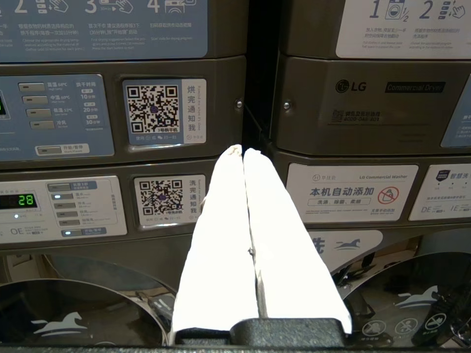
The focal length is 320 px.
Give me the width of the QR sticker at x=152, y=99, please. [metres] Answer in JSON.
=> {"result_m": 0.062}
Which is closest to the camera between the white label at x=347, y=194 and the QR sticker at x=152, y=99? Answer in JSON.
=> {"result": "QR sticker"}
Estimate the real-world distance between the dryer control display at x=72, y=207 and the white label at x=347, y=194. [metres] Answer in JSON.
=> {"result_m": 0.406}
